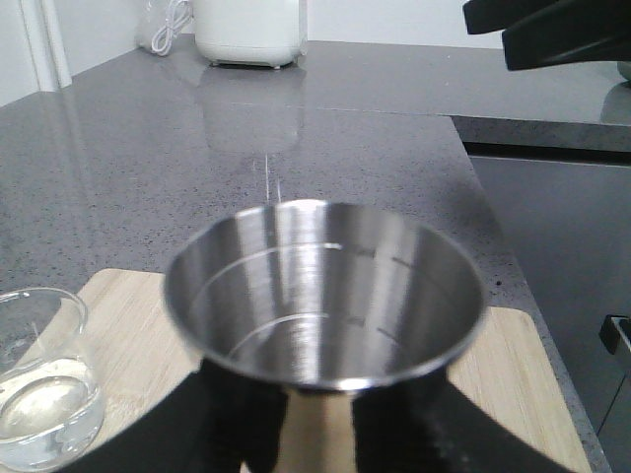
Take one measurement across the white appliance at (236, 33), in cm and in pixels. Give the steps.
Actual span ≈ 20.9 cm
Opposite edges: (195, 33), (306, 33)
Span in the image = 306 − 195 = 111 px
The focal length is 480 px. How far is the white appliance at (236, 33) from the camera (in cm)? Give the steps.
Depth = focal length × actual span / span in the image = 480 × 20.9 / 111 = 90.4 cm
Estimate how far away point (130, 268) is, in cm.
36.0
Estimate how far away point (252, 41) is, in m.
0.899
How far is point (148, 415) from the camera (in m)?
0.073
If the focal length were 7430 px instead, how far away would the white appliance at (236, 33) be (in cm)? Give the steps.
Depth = focal length × actual span / span in the image = 7430 × 20.9 / 111 = 1399.0 cm
